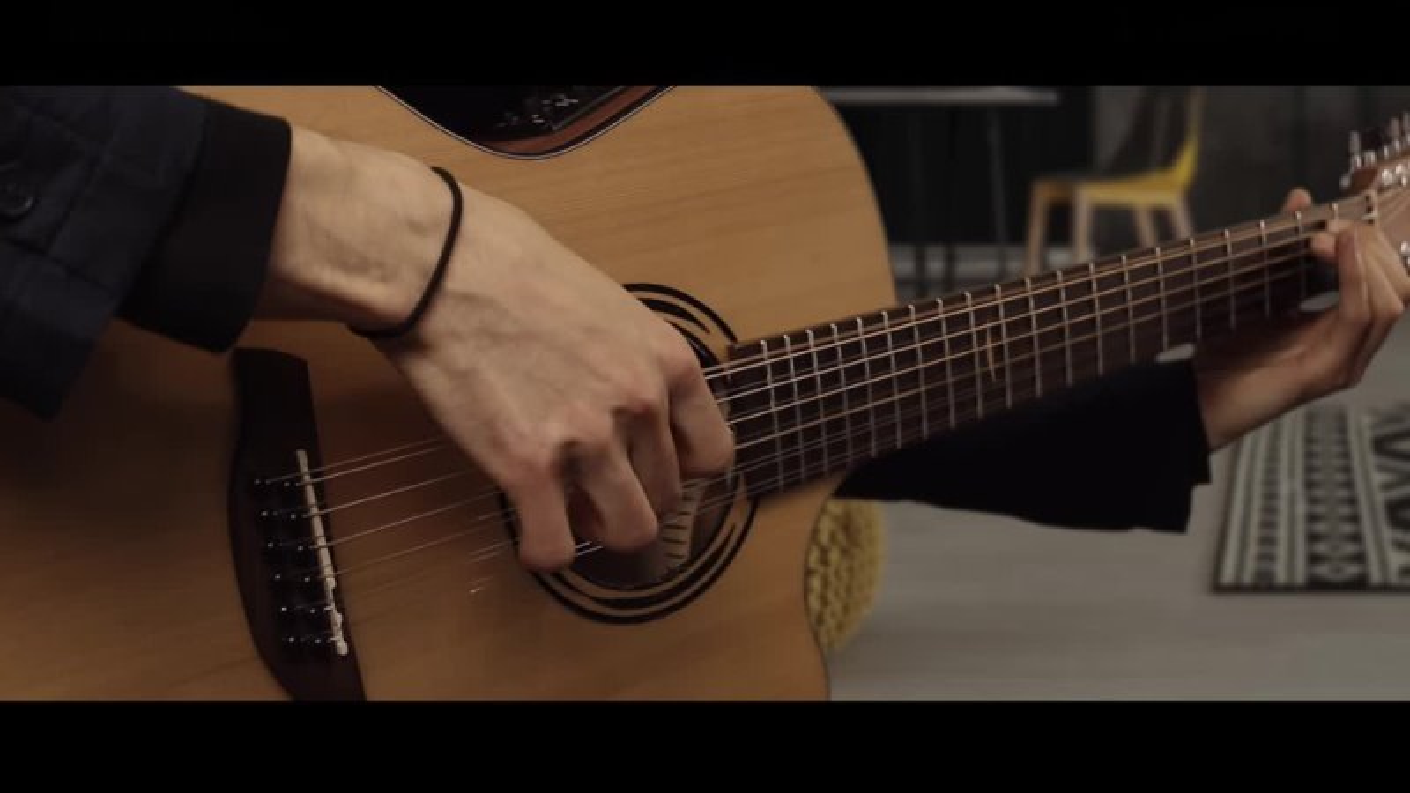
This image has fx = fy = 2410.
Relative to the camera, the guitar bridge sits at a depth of 39 inches.
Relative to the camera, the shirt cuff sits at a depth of 36 inches.
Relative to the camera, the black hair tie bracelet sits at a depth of 38 inches.
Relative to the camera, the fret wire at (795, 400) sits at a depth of 45 inches.
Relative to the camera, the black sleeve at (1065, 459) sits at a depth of 54 inches.
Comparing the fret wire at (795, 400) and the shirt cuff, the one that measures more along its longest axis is the shirt cuff.
